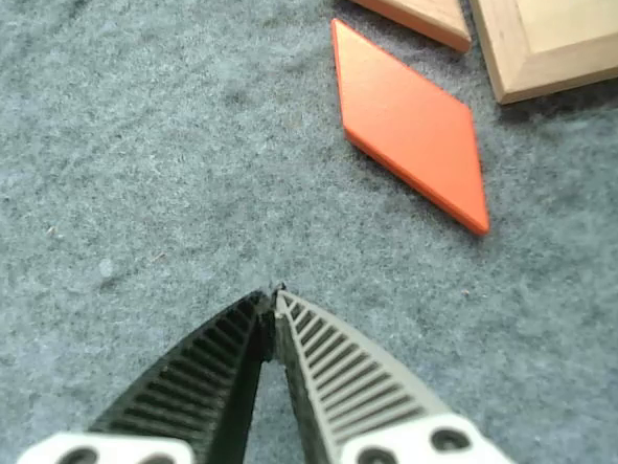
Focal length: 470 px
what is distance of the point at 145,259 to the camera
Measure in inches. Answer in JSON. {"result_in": 5.8}
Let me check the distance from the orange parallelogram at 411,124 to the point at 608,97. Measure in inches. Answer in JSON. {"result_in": 2.2}
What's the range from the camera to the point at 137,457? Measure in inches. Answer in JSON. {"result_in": 2.8}
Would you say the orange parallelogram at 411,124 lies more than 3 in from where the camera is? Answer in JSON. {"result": true}
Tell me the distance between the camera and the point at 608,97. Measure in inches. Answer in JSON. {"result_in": 5.2}
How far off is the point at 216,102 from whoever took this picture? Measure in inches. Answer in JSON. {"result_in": 5.9}
